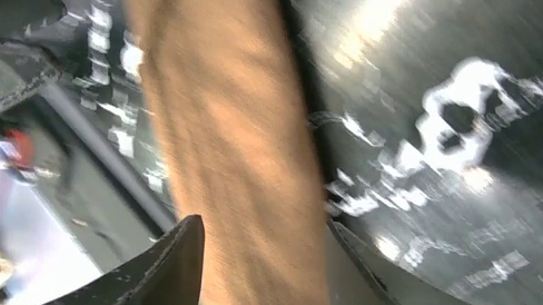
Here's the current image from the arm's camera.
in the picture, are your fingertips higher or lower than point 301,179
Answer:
lower
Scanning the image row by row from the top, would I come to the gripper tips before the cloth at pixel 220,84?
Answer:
no
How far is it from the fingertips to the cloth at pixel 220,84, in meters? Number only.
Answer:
0.073
